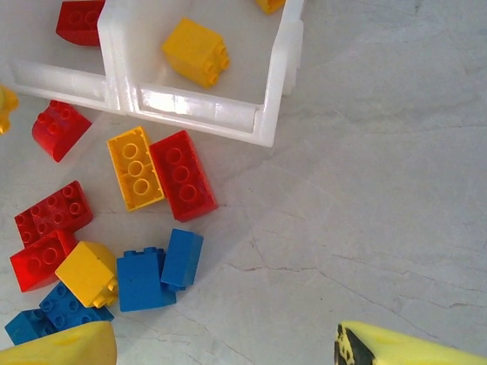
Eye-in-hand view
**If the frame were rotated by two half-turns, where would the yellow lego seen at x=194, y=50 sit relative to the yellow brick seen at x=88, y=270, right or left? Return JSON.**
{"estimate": "right"}

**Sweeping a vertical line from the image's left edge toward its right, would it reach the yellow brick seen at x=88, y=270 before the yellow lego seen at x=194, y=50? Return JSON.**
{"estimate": "yes"}

